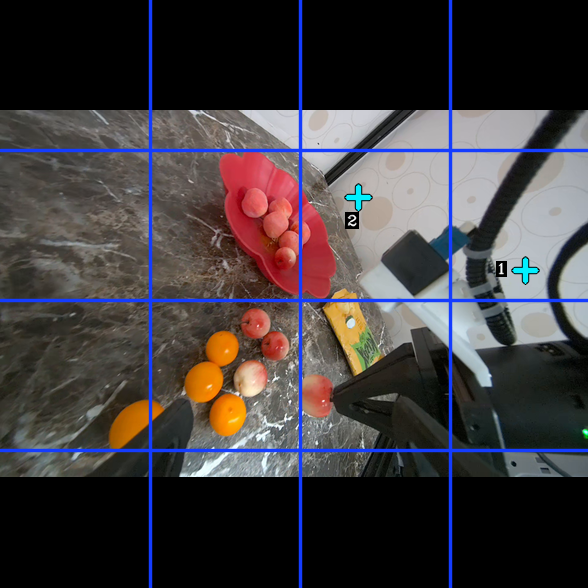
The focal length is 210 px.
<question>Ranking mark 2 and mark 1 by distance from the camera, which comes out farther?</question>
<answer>The farther one is mark 2.</answer>
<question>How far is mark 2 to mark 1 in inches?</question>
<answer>Best guess: 19.7 in.</answer>
